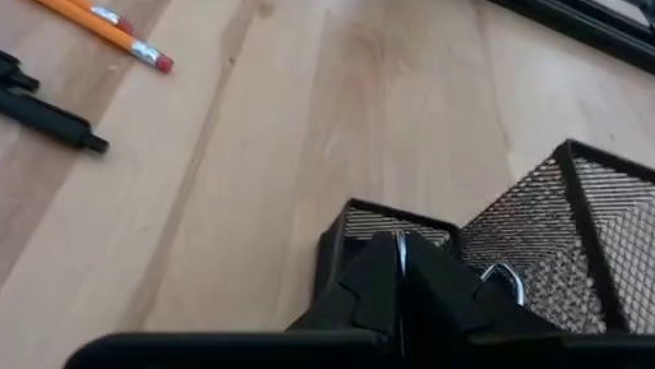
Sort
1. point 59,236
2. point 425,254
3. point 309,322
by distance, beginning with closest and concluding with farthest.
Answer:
point 309,322
point 425,254
point 59,236

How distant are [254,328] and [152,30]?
0.554 feet

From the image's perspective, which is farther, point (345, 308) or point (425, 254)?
point (425, 254)

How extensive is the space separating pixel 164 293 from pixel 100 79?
0.11 meters

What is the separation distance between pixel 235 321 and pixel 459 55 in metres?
0.27

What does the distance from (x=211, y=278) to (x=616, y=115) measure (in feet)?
1.25

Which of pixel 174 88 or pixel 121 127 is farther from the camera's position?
pixel 174 88

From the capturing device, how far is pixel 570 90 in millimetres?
358

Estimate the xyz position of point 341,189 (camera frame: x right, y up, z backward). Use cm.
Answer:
(0.8, -0.3, -21.4)

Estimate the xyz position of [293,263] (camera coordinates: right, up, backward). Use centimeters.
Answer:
(-1.5, -3.5, -18.3)

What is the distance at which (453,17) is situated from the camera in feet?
1.17

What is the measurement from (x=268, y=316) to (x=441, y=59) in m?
0.24

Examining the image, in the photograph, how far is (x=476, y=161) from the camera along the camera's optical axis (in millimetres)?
262

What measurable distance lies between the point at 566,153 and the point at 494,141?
0.16m

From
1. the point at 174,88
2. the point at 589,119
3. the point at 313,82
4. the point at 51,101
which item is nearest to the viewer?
the point at 51,101

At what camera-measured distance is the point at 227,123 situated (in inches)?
8.37

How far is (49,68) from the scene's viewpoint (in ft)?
0.64

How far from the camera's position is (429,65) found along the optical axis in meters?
0.30

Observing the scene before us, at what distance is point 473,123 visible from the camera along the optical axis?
0.928ft

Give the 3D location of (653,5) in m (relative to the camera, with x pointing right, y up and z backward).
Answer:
(2.585, 1.418, -3.080)

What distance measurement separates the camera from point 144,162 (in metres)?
0.19

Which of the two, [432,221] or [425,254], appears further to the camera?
[432,221]

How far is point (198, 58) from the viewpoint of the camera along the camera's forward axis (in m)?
0.23
